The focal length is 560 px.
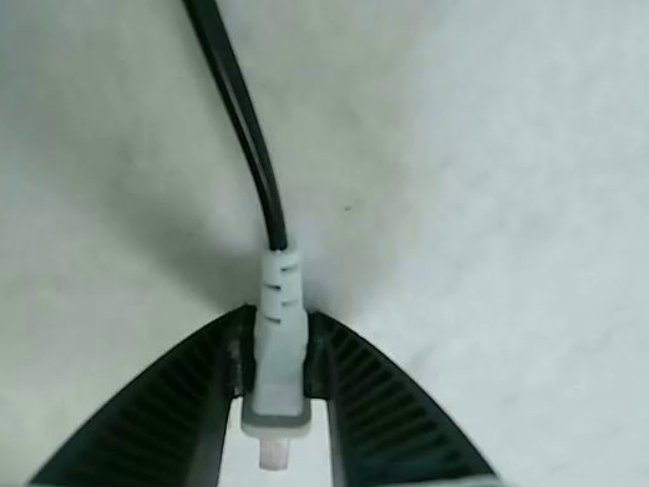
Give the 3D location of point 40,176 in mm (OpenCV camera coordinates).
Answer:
(-54, -13, 105)

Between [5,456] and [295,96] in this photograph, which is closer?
[295,96]

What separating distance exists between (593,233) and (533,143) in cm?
2.1

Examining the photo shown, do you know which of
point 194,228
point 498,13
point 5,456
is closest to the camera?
point 498,13

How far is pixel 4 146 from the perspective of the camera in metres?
0.102

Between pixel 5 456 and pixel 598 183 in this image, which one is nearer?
pixel 598 183

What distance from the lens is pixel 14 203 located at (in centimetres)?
10.9

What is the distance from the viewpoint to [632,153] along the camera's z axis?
0.310ft

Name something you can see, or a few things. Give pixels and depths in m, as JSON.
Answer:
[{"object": "white plug", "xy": [279, 378], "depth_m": 0.115}]

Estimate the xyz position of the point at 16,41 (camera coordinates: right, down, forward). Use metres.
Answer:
(-0.050, -0.033, 0.091)

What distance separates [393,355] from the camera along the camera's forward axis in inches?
4.85

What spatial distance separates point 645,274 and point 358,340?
0.175 feet

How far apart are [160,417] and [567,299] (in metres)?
0.078

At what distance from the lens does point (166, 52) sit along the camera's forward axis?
9.0 cm

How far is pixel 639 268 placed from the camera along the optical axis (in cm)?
10.6

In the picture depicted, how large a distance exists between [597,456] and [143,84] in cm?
12.7

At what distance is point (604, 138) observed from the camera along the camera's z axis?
0.306 ft

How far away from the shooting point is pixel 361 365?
0.108m
